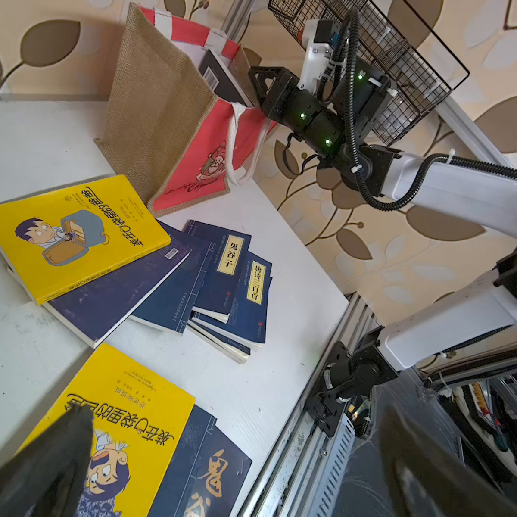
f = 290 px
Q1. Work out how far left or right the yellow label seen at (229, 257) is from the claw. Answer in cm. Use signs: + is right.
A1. -1.1

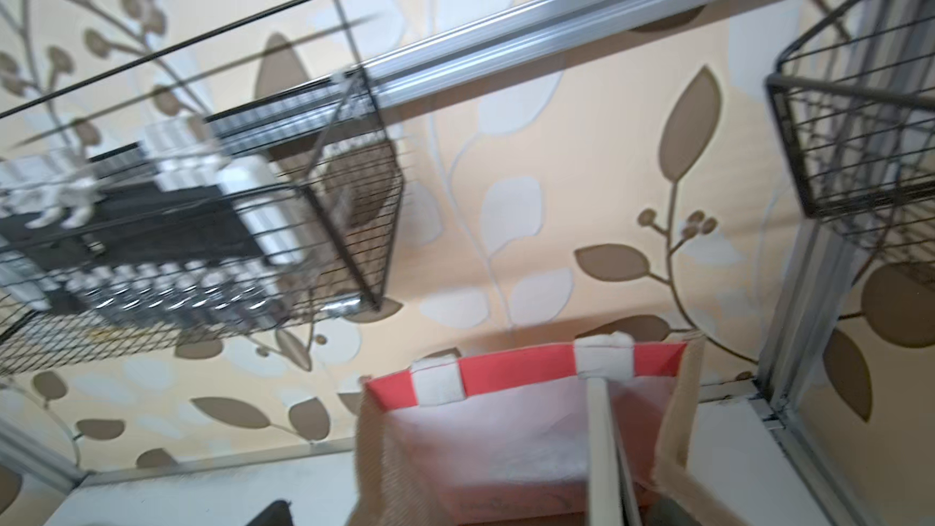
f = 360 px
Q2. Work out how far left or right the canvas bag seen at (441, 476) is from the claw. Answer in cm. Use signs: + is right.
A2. -2.4

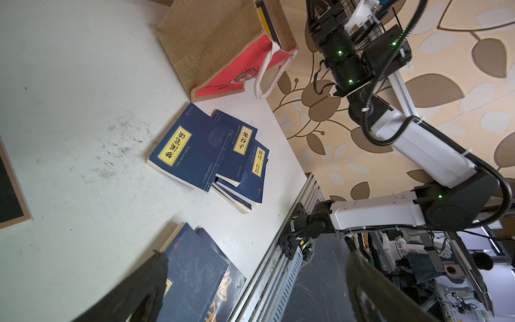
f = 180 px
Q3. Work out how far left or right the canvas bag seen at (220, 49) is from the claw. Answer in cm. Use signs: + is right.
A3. -7.7

